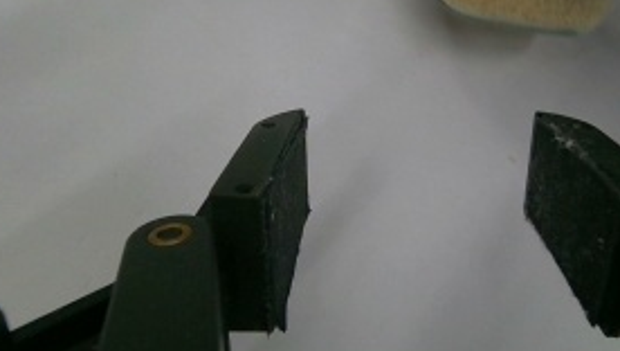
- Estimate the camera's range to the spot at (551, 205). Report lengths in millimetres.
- 89 mm.
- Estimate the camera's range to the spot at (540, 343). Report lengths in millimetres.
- 145 mm.
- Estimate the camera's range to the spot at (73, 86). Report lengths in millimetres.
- 153 mm.
